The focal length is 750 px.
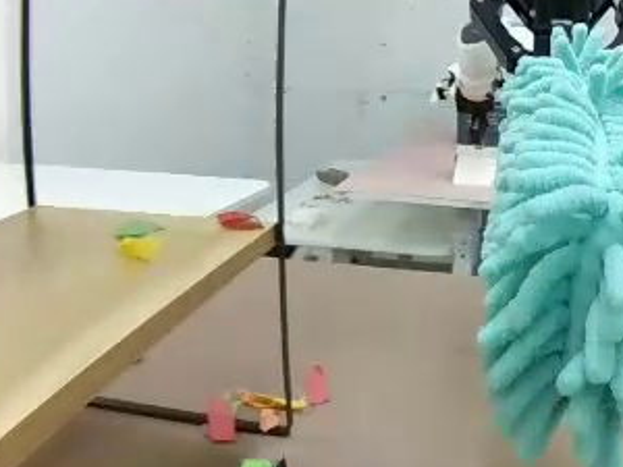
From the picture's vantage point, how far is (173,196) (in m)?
1.346

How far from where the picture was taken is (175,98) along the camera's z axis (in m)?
2.812

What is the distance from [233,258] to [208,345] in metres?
0.280

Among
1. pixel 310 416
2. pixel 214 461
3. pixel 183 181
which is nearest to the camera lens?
pixel 214 461

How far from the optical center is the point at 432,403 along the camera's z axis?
1.928ft

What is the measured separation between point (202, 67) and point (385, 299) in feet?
7.814

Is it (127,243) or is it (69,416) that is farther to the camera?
(127,243)

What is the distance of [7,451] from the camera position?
23.6 cm

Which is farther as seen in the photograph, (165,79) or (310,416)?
(165,79)

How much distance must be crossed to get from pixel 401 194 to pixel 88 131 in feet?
3.590

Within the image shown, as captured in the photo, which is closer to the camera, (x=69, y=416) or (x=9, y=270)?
(x=69, y=416)

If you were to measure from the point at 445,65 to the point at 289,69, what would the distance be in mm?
743

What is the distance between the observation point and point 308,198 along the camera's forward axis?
2.451 m

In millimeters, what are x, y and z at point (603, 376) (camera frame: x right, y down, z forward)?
(69, 35, 168)

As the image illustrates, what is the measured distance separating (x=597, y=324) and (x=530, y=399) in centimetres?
3.6

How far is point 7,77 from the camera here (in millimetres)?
1868

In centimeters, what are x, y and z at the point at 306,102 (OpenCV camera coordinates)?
(-3.3, -62.3, 356.8)

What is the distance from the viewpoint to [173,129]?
2802mm

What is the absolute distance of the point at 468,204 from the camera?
1676 mm

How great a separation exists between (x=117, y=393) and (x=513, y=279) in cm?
48.5

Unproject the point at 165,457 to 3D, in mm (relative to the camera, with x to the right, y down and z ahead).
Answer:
(-107, 157, 514)

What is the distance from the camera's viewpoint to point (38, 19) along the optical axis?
77.82 inches

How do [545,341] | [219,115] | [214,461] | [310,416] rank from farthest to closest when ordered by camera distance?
[219,115], [310,416], [214,461], [545,341]
